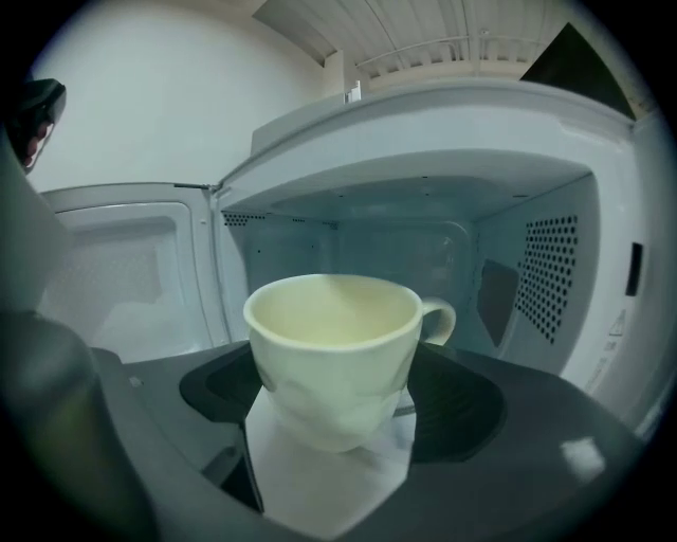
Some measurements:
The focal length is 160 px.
Is the point at (x=216, y=164) more than 200 millimeters from where the picture was taken? Answer: Yes
Distance of the point at (x=213, y=301) from the lens in millimeters? Answer: 163 millimeters
For the point at (x=435, y=274) and the point at (x=216, y=172), which is farther from the camera? Answer: The point at (x=216, y=172)
Estimate the camera's range to the point at (x=213, y=160). Report lengths in millimeters. Answer: 574 millimeters
The point at (x=227, y=233) further away than the point at (x=341, y=262)? Answer: No
